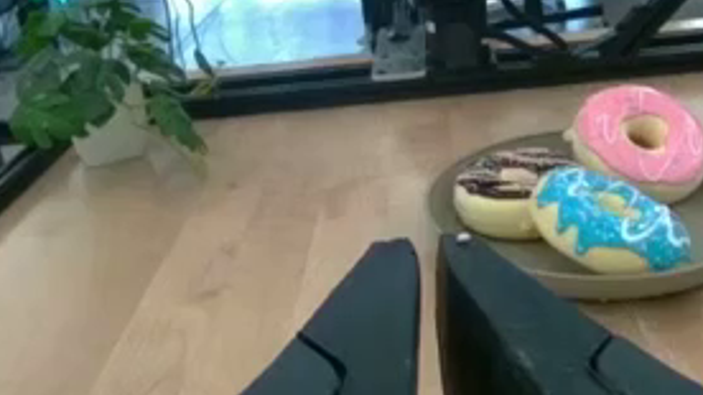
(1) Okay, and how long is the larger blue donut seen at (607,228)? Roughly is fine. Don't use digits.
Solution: seventy-eight millimetres
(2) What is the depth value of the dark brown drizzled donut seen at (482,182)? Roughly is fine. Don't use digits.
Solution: four hundred eighty-seven millimetres
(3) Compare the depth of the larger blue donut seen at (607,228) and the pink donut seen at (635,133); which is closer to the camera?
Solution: the larger blue donut
